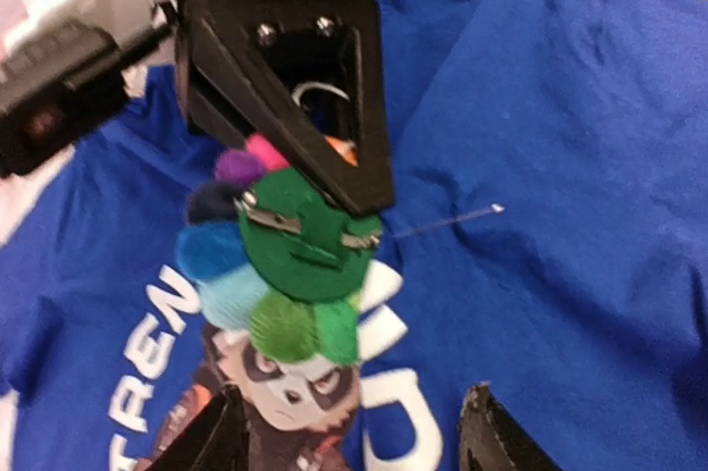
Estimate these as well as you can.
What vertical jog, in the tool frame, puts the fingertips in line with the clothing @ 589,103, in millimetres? You'd move 48 mm up.
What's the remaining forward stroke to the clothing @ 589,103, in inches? The clothing @ 589,103: 3.4 in.
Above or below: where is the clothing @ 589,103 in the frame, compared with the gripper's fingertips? In the frame, the clothing @ 589,103 is above the gripper's fingertips.
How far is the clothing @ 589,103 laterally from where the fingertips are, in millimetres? 88 mm to the right.
